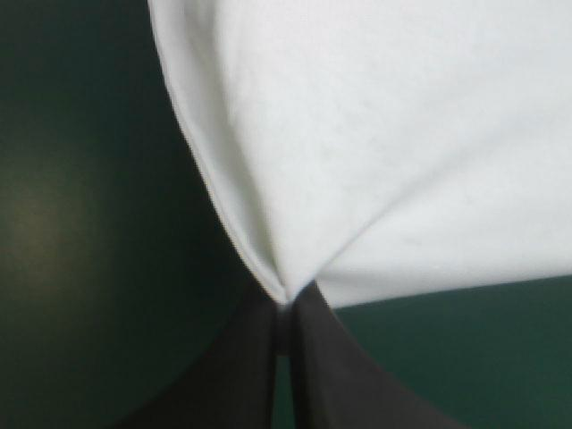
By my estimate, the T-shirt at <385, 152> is 161 mm from the camera.
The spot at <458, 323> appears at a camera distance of 184 mm.
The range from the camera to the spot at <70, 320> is 169 mm.
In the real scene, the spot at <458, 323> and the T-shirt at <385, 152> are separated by 80 mm, point to point.
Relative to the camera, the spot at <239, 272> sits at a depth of 174 mm.
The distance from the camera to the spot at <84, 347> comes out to 170 mm.
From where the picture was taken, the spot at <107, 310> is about 170 mm away.
